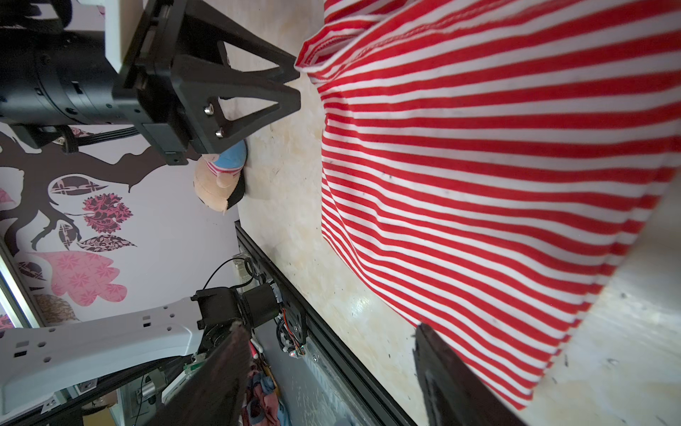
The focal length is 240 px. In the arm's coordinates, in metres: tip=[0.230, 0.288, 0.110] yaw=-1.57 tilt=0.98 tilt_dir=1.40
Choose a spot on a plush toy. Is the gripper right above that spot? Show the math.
Plush toy: pixel (218, 173)
Where the gripper would land: (459, 269)
Offset right in the image ≈ -0.428 m
Offset up in the image ≈ -0.009 m, ignoring height (the point only appears above the landing spot because of the viewpoint)
Image right, in the arm's axes = (cos(yaw), sin(yaw)) = (cos(-1.57), sin(-1.57)) = (0.001, -1.000)
Image up, in the arm's axes = (-sin(yaw), cos(yaw)) = (1.000, 0.001)
Move = offset right × image right + offset up × image up = -0.428 × (0.001, -1.000) + (-0.009) × (1.000, 0.001) = (-0.009, 0.428) m
Goal = tip + move = (0.230, 0.288) + (-0.009, 0.428) = (0.221, 0.716) m
Distance to move = √((-0.009)² + 0.428²) = 0.428 m
Lined up (within 0.02 m)? 0.428 ≥ 0.02, so no
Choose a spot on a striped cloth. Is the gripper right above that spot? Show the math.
Striped cloth: pixel (502, 141)
Where the gripper would land: (459, 269)
Offset right in the image ≈ 0.009 m
Offset up in the image ≈ 0.071 m
Image right, in the arm's axes = (cos(yaw), sin(yaw)) = (cos(-1.57), sin(-1.57)) = (0.001, -1.000)
Image up, in the arm's axes = (-sin(yaw), cos(yaw)) = (1.000, 0.001)
Move = offset right × image right + offset up × image up = 0.009 × (0.001, -1.000) + 0.071 × (1.000, 0.001) = (0.071, -0.009) m
Goal = tip + move = (0.230, 0.288) + (0.071, -0.009) = (0.301, 0.279) m
Distance to move = √(0.071² + (-0.009)²) = 0.072 m
Lined up (within 0.02 m)? 0.072 ≥ 0.02, so no
